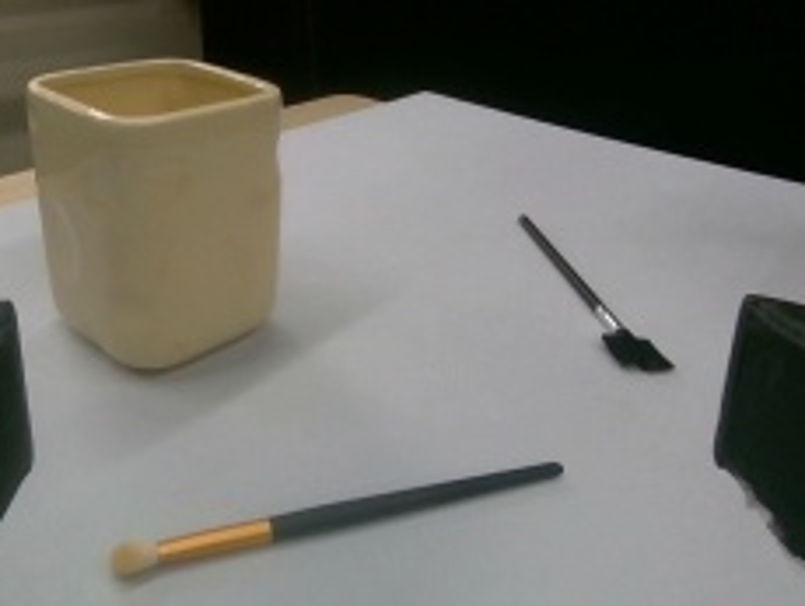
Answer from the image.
If this photo were rotated 180 degrees, which would then sit nearer the top edge, the cup or the gold ferrule?
[1] the cup
[2] the gold ferrule

[2]

In pixel coordinates with the origin at the top-left and y increasing downward, which has the larger y value: the gold ferrule or the cup?
[1] the gold ferrule
[2] the cup

[1]

